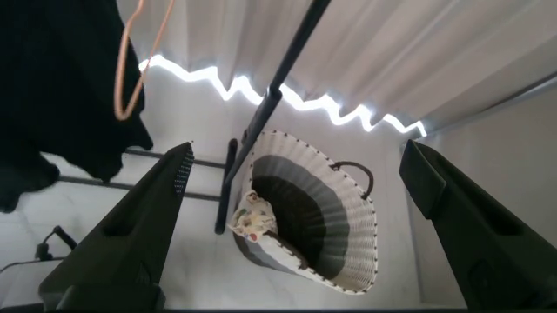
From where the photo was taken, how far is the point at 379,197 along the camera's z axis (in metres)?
1.403

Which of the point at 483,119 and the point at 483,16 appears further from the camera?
the point at 483,119

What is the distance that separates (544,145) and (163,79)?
59.58 inches

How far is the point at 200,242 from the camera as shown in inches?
42.87

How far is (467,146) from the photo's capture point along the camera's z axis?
125.1 centimetres

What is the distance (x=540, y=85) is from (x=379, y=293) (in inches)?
41.13

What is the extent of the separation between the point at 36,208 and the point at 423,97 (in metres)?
1.565

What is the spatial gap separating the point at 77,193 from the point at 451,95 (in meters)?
1.530

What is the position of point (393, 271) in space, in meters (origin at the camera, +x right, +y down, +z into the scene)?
(0.549, 0.538, 1.307)

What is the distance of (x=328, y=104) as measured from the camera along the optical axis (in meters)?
1.406

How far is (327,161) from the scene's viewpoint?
85.6cm

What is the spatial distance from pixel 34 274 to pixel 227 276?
0.592 meters

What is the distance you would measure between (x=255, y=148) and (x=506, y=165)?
1.010 metres

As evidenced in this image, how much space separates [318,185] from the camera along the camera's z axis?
3.303 feet

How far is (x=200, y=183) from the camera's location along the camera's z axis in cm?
115.9

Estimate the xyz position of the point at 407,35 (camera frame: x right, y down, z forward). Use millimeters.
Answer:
(443, -414, 938)

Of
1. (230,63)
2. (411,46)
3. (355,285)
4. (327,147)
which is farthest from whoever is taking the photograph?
(327,147)

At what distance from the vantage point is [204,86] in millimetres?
1275

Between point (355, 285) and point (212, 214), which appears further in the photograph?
point (212, 214)

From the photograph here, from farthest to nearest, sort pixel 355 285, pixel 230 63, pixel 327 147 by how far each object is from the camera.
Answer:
pixel 327 147, pixel 230 63, pixel 355 285

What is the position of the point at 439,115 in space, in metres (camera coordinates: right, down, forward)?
(0.773, -0.201, 1.325)

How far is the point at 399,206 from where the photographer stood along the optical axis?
4.676 ft
